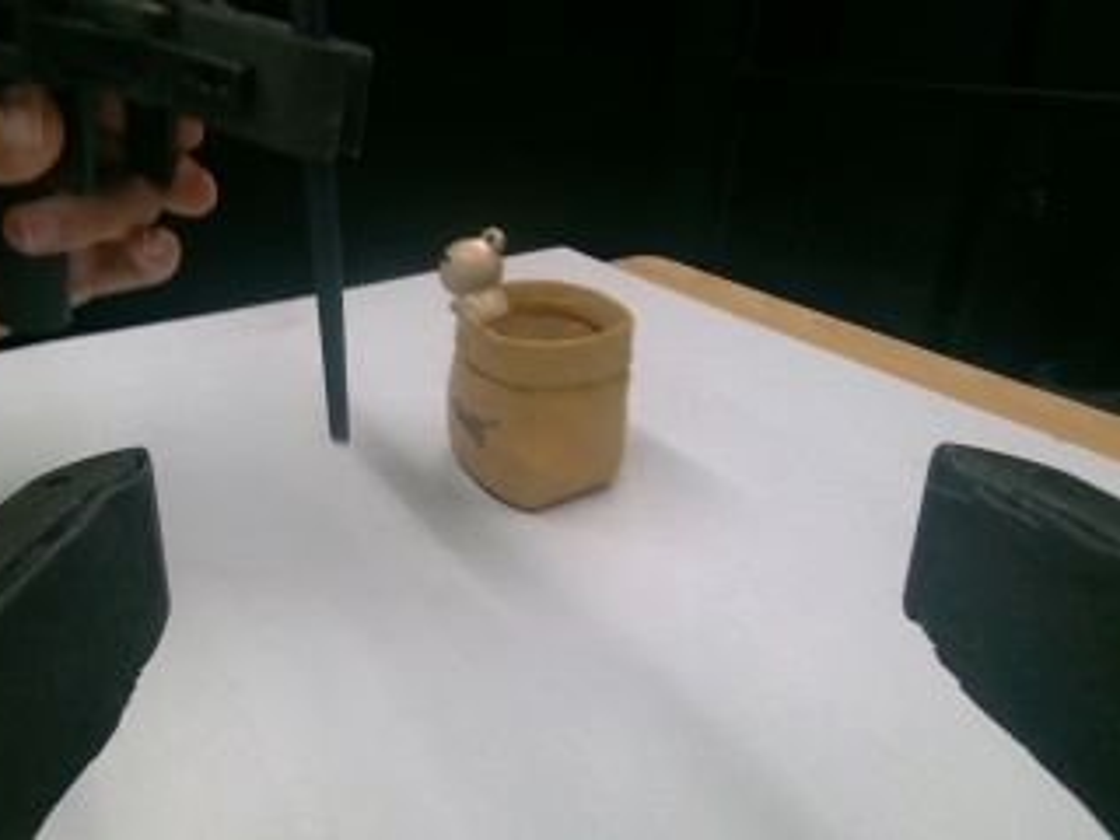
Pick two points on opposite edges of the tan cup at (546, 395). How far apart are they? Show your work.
Real size ≈ 7.4 cm
Opposite edges: (449, 389), (623, 400)
Apparent size = √((623 − 449)² + (400 − 389)²) = 174 px
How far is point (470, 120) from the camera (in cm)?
107.7
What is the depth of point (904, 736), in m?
0.219
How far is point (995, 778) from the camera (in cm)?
20.7
